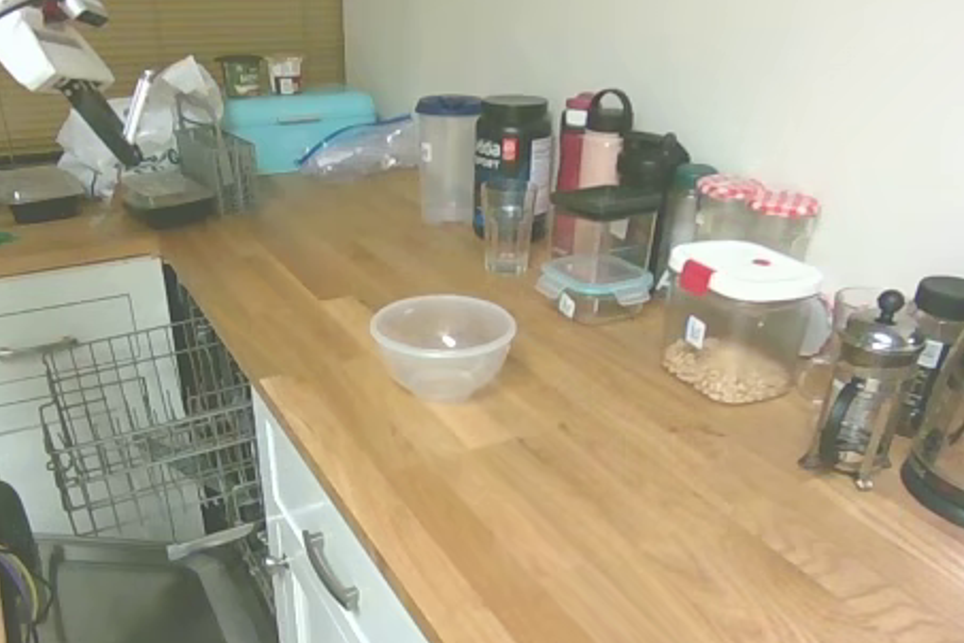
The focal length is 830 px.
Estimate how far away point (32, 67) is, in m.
0.82
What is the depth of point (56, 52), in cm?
86.5
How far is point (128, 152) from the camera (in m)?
0.93
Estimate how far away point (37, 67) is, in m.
0.82
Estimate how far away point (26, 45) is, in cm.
81.3
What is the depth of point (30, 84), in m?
0.83
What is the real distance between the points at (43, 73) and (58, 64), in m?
0.03
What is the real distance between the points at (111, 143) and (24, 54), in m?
0.13
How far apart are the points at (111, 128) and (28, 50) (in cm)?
12.1
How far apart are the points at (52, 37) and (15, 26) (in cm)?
8.2
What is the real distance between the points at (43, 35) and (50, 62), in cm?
6.3
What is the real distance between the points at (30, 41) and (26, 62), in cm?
2.1
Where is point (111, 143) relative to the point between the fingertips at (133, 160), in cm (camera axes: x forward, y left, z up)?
-1.8, 1.7, 1.4
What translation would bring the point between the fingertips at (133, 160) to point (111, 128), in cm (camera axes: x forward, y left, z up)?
-2.5, 1.5, 2.8
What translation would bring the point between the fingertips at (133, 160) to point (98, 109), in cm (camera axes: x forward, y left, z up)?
-3.6, 2.5, 4.6
